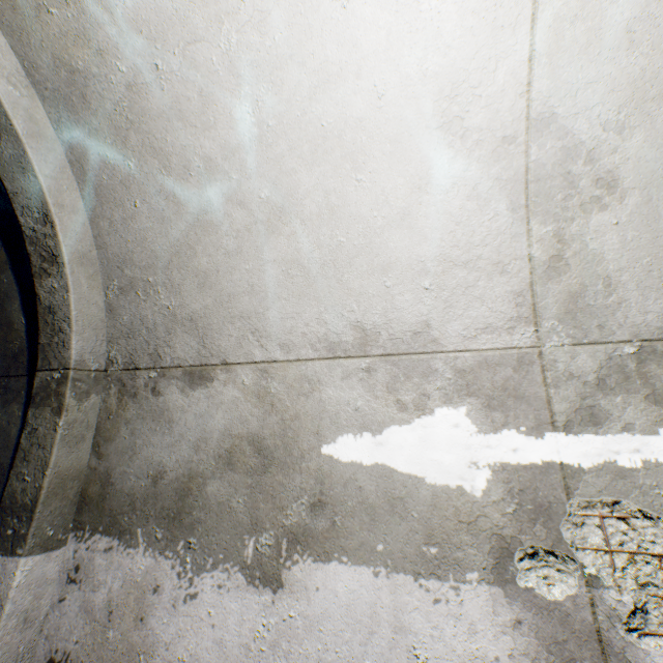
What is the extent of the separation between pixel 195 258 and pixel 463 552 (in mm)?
2036

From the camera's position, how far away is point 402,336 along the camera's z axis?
68.2 inches

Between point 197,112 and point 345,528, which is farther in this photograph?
point 197,112

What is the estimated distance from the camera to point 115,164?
1941 mm

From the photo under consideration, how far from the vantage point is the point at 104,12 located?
1590 millimetres

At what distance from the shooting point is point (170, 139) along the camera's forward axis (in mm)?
1833

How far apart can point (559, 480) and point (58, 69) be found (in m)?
3.17

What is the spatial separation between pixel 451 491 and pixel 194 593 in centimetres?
131

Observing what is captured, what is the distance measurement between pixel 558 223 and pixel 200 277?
6.33ft

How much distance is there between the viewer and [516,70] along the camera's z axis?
4.81 ft

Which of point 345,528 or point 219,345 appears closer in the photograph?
point 345,528

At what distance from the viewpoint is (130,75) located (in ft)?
5.65

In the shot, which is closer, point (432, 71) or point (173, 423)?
point (432, 71)

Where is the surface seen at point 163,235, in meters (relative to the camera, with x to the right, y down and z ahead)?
(-1.02, -0.58, 2.01)

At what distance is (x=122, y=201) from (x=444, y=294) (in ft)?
6.45

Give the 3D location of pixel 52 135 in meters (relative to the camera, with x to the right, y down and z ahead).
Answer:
(-1.60, -1.13, 1.90)

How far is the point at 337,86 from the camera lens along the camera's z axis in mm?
1604

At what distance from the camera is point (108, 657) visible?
1562 millimetres

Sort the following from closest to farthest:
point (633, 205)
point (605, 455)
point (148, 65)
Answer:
point (605, 455) → point (633, 205) → point (148, 65)

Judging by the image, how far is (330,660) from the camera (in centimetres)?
137

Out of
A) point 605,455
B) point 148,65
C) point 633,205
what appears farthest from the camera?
point 148,65

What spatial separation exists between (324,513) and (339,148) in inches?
71.3

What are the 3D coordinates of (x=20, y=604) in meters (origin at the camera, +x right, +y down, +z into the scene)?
(-1.49, 1.31, 1.59)
